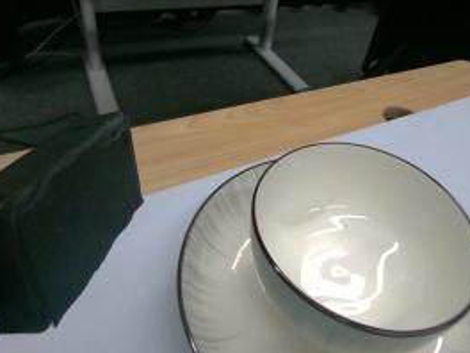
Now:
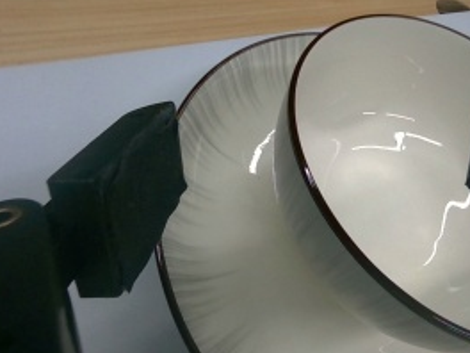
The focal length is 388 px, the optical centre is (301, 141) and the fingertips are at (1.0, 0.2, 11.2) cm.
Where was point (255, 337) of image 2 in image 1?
out of view
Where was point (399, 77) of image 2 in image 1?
[337, 181]
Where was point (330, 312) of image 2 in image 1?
out of view
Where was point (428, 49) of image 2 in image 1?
[350, 160]
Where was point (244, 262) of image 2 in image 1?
[245, 329]
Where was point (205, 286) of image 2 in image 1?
[218, 344]
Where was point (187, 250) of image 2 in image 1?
[203, 321]
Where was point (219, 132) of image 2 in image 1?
[218, 239]
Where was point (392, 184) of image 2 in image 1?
[338, 253]
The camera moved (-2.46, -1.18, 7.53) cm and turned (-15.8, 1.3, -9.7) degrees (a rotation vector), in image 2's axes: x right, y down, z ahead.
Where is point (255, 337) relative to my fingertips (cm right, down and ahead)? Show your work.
Same point in image 1: out of view, so can't triangulate
Depth by eye ≈ 12.9 cm
Right of the camera = (x - centre x) · depth / focal length = (255 - 301) · 12.9 / 388 = -1.5 cm
Down from the camera = (y - centre y) · depth / focal length = (337 - 141) · 12.9 / 388 = 6.5 cm
From the fingertips = (right, down, depth) - fingertips = (-1.5, 6.5, 12.9) - (1.0, 0.2, 11.2) = (-2.5, 6.3, 1.7) cm
Is that point where the fingertips would close? no
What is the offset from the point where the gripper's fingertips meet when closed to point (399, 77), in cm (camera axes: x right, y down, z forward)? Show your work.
Same point in image 1: (337, 181)
Lens distortion: small
Without the rotation = (337, 181) rotated by (15.8, -1.3, 9.7) degrees = (330, 79)
Shift in x = 330 - 399 = -69 px
Pixels from centre = 330 - 301 = 29 px
Depth = (focal length · move right - pixels from centre · move ahead) / shift = (388 · (-2.46) - 29 · 7.53) / (-69) = (-954.48 - 218.37) / (-69) = -1172.85 / (-69) = 17.0 cm
Right of the camera = (x - centre x) · depth / focal length = (399 - 301) · 17.0 / 388 = 4.3 cm
Down from the camera = (y - centre y) · depth / focal length = (77 - 141) · 17.0 / 388 = -2.8 cm
From the fingertips = (right, down, depth) - fingertips = (4.3, -2.8, 17.0) - (1.0, 0.2, 11.2) = (3.3, -3.0, 5.8) cm
Is that point where the fingertips would close? no
